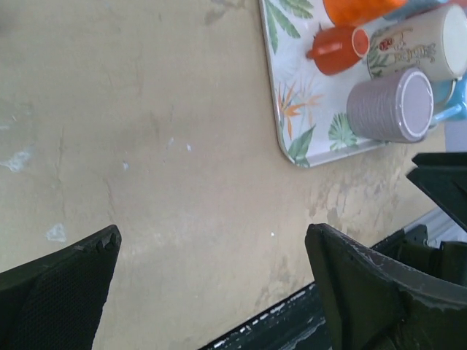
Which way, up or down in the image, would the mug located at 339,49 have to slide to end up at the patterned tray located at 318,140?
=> Down
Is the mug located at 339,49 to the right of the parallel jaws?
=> Yes
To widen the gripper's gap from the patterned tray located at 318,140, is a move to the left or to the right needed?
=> Left
